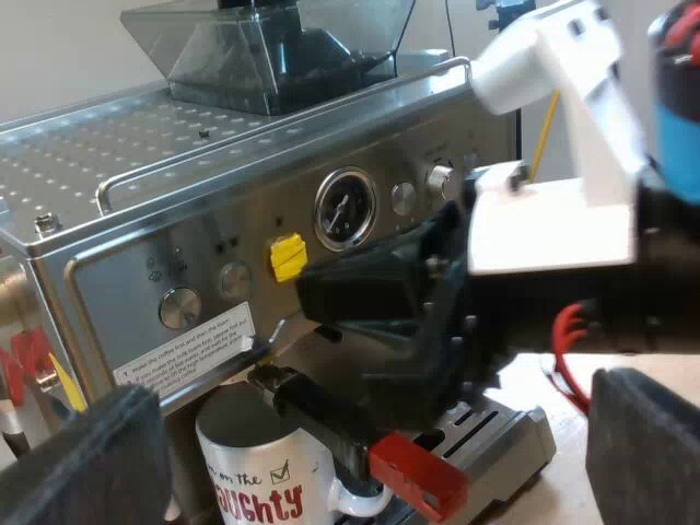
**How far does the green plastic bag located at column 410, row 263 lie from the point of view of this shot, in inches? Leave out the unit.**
No green plastic bag in this image

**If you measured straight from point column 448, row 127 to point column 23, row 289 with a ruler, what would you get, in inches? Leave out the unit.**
9.5

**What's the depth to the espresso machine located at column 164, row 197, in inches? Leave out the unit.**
11.0

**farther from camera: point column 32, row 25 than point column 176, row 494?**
Yes

